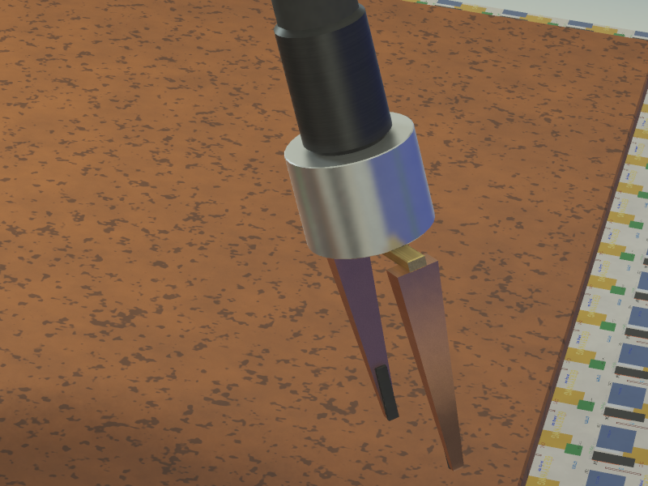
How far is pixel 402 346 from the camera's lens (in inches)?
77.02

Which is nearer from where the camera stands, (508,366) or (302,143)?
(302,143)

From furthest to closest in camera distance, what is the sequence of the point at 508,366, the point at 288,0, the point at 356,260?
1. the point at 508,366
2. the point at 356,260
3. the point at 288,0

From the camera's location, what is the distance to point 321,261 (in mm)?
2088

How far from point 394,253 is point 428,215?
28 mm

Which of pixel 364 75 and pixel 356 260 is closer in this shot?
pixel 364 75

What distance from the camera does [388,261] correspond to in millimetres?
2102

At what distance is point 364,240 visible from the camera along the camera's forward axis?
1.179 meters

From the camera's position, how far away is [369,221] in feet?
3.856

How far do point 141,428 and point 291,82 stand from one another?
67.0 centimetres

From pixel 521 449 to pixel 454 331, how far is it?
0.192 m

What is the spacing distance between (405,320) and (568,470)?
2.547 m

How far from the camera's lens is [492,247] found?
2.149m

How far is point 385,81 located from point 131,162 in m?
0.360

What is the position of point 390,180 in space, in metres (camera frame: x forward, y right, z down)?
(1.172, 0.031, -0.030)

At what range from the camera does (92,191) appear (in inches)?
85.67

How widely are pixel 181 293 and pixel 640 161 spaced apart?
2.961 metres

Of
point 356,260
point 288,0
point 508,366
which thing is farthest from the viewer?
point 508,366

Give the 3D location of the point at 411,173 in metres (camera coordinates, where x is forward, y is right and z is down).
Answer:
(1.181, 0.042, -0.033)

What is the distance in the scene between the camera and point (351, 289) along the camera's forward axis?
1.259 metres

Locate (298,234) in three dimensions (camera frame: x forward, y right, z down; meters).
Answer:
(2.134, -0.022, -0.007)

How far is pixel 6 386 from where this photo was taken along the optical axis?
1.832m

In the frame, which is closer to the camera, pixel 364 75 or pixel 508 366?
pixel 364 75
